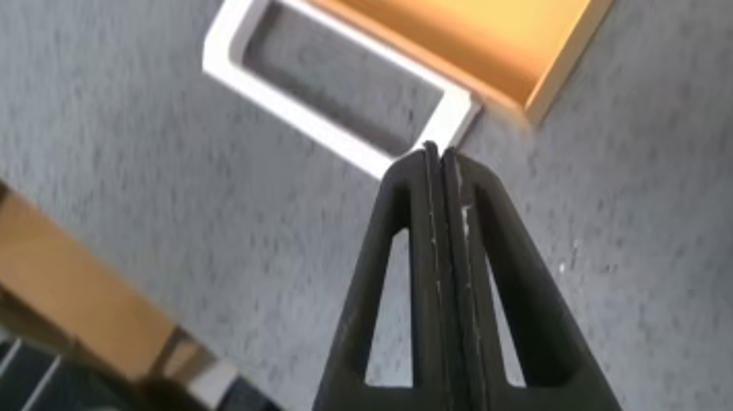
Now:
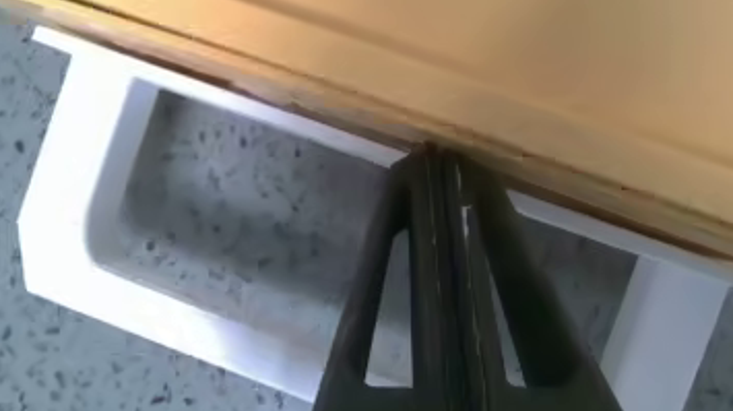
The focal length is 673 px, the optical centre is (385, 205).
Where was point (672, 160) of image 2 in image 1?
out of view
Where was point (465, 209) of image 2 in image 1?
on the gripper
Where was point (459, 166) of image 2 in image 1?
on the gripper
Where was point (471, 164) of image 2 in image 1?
on the gripper
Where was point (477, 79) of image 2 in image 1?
out of view
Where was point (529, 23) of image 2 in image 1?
out of view
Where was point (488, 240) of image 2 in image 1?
on the gripper
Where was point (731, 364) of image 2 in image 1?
out of view
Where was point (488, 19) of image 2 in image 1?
out of view
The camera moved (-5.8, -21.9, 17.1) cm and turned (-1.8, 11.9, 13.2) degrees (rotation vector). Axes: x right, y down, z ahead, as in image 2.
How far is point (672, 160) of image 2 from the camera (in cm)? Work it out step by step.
Same point in image 1: out of view, so can't triangulate
Depth by eye ≈ 10.0 cm
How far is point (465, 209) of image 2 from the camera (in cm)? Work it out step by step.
Same point in image 1: it moves with the camera, so can't triangulate
Depth by eye ≈ 10.5 cm
